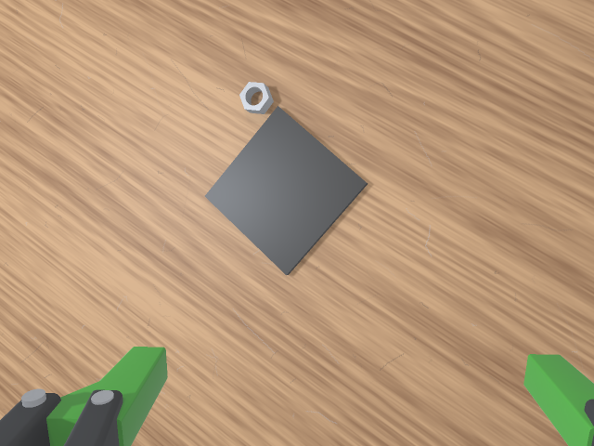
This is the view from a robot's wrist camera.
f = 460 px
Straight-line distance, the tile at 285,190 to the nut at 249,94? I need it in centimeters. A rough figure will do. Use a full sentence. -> Measured point to point, the tile at 285,190 and the nut at 249,94 are 7 cm apart.
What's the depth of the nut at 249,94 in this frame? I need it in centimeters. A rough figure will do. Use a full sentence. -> In camera coordinates, the nut at 249,94 has a depth of 33 cm.
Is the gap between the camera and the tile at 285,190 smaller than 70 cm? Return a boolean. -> True
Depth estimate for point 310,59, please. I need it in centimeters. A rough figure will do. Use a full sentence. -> Measured from the camera, point 310,59 is 32 cm away.
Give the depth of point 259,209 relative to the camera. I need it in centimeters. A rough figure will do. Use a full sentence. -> The z-distance from the camera to point 259,209 is 32 cm.
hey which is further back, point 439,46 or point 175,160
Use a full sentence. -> Out of point 439,46 and point 175,160, the one further from the camera is point 175,160.
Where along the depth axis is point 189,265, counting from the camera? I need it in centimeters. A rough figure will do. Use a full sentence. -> Along the camera's viewing axis, point 189,265 is 34 cm out.
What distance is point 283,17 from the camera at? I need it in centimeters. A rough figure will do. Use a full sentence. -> The range from the camera to point 283,17 is 33 cm.
